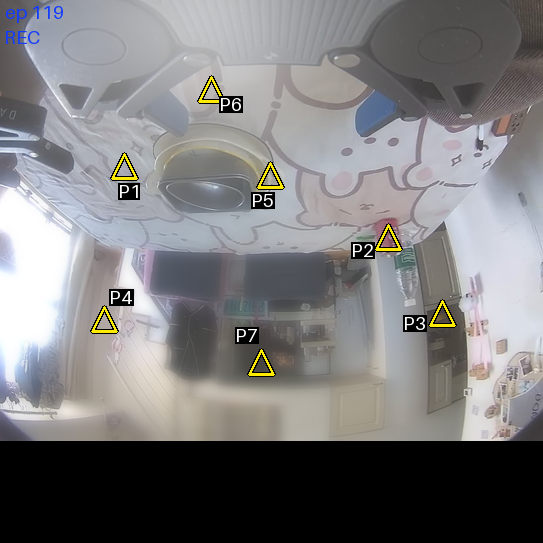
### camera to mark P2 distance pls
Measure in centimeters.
59.3

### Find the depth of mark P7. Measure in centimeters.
215.1

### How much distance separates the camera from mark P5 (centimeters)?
38.3

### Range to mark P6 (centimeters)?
31.5

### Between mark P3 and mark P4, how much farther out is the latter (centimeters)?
51.7

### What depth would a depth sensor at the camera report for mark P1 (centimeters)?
45.0

